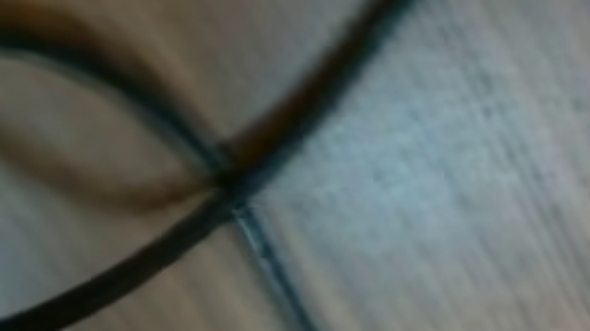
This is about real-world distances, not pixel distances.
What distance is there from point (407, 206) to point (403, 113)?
1.7 cm

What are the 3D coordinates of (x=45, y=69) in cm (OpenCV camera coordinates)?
(-4.1, -1.6, 11.2)

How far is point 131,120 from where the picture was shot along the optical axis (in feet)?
0.384

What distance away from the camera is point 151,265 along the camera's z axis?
125mm

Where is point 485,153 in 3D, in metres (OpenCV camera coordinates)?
(0.032, -0.002, 0.131)

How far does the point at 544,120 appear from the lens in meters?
0.131

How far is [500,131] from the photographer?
0.130m

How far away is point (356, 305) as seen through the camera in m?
0.135

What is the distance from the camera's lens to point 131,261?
0.124 metres

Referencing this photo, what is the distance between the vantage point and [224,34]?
116mm

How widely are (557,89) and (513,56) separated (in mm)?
10

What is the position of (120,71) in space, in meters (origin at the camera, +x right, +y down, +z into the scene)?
(-0.029, -0.015, 0.115)

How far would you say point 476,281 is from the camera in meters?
0.138

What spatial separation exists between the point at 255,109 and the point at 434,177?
1.33 inches

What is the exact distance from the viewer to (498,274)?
138mm

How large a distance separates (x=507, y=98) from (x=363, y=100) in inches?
0.96

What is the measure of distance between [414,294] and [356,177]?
0.025 metres

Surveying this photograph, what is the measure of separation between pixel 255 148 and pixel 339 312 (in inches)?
1.38
